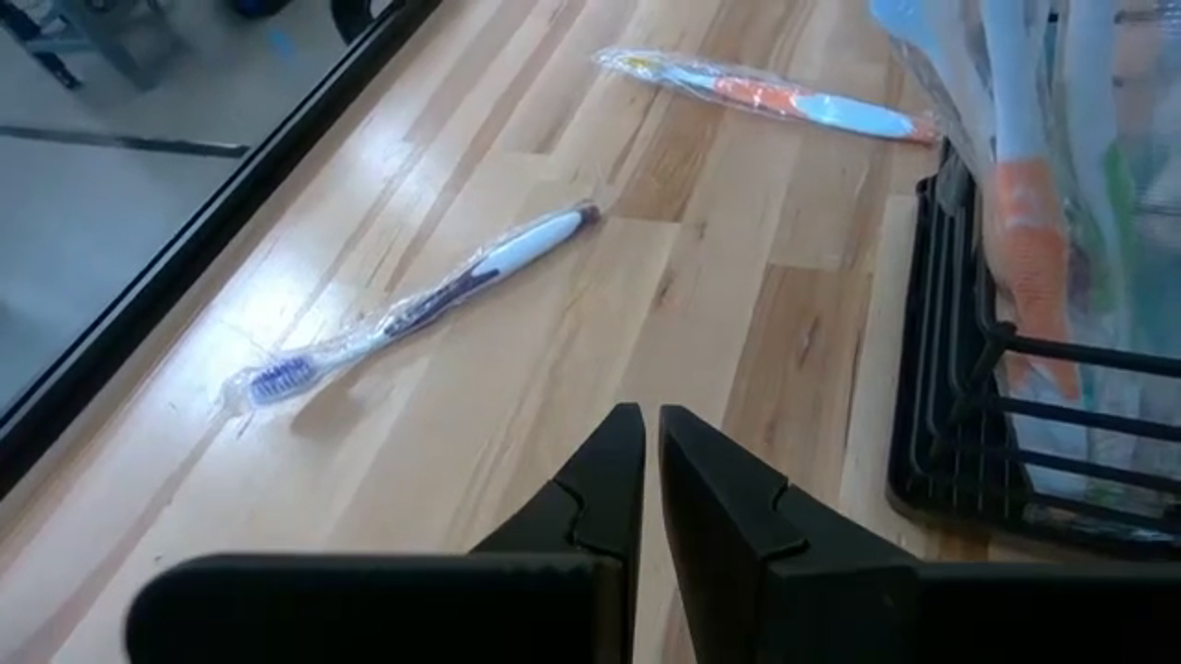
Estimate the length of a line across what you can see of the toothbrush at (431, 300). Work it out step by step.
True size ≈ 18.7 cm
Opposite edges: (248, 396), (600, 212)
Size in the image = √((600 − 248)² + (396 − 212)²) = 397 px
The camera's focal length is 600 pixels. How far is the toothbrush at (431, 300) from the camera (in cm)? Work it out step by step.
Depth = focal length × true size / size in the image = 600 × 18.7 / 397 = 28.3 cm
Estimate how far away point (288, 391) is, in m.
0.27
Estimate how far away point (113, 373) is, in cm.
32.2
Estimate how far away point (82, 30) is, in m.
2.70
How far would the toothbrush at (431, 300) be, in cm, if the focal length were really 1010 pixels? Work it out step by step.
Depth = focal length × true size / size in the image = 1010 × 18.7 / 397 = 47.6 cm
